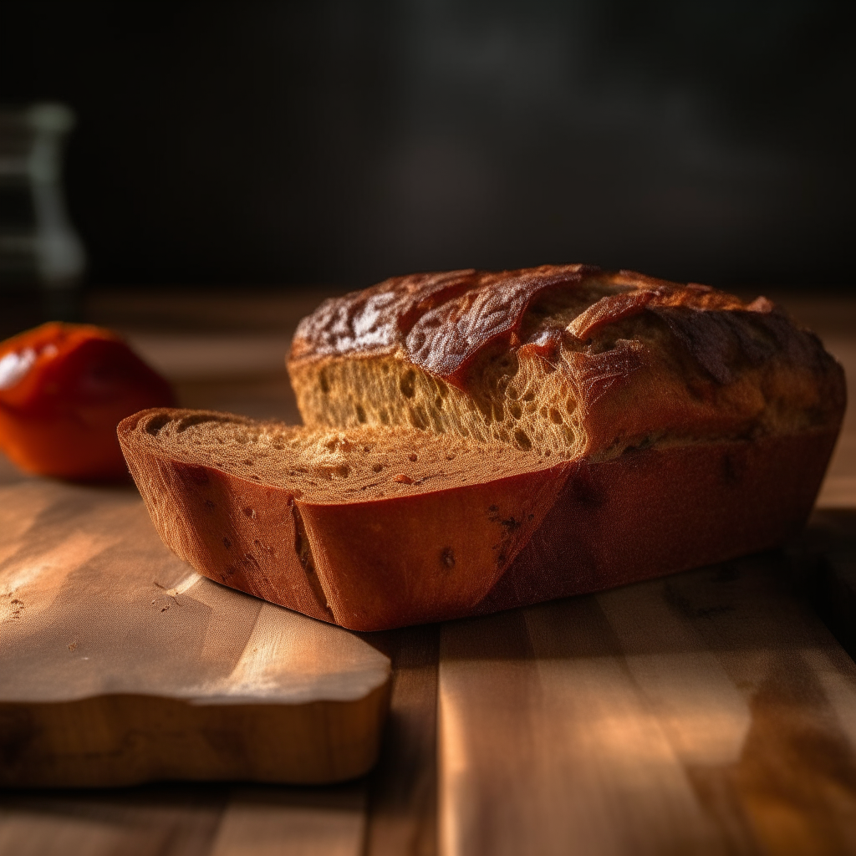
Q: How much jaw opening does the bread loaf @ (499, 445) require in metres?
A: 0.099 metres
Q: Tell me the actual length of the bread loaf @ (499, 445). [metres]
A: 0.210 metres
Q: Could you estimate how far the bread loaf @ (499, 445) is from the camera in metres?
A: 0.463 metres
